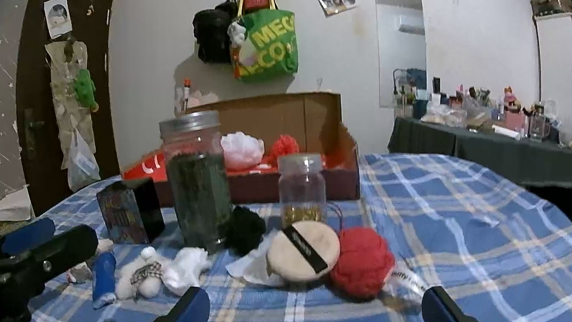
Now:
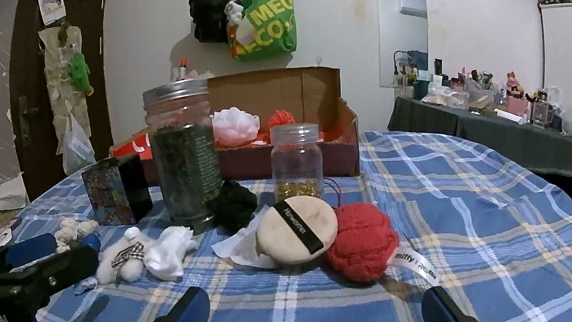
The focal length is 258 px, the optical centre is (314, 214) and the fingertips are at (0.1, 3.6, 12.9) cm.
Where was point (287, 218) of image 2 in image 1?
[294, 241]
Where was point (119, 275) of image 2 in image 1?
[138, 292]
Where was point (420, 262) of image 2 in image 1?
[413, 279]
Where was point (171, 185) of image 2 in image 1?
[185, 209]
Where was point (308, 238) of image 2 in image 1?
[313, 259]
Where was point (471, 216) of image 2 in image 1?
[463, 236]
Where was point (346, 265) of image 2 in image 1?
[348, 283]
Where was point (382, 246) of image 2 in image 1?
[379, 266]
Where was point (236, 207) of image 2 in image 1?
[247, 231]
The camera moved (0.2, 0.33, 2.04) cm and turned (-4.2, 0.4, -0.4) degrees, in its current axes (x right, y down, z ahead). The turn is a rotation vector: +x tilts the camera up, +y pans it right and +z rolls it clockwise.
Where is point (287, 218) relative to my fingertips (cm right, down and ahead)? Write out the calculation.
Match in image 1: (294, 241)
Lens distortion: small
Corrected for the turn = (294, 241) rotated by (4.2, -0.4, 0.4) degrees = (292, 222)
Disparity in x = 292 - 287 = 5 px, too small to triangulate
Depth by eye ≈ 17.5 cm
Right of the camera = (x - centre x) · depth / focal length = (287 - 314) · 17.5 / 258 = -1.8 cm
Down from the camera = (y - centre y) · depth / focal length = (218 - 214) · 17.5 / 258 = 0.3 cm
From the fingertips = (right, down, depth) - fingertips = (-1.8, 0.3, 17.5) - (0.1, 3.6, 12.9) = (-1.9, -3.3, 4.6) cm
Between the fingers? no
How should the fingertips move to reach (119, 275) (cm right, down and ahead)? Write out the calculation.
Match in image 1: (138, 292)
Lens distortion: too large to triangulate
Depth by eye ≈ 14.8 cm
Right of the camera ≈ -14.6 cm
Down from the camera ≈ 4.5 cm
From the fingertips = (right, down, depth) - fingertips = (-14.6, 4.5, 14.8) - (0.1, 3.6, 12.9) = (-14.7, 0.9, 1.9) cm
Between the fingers? no
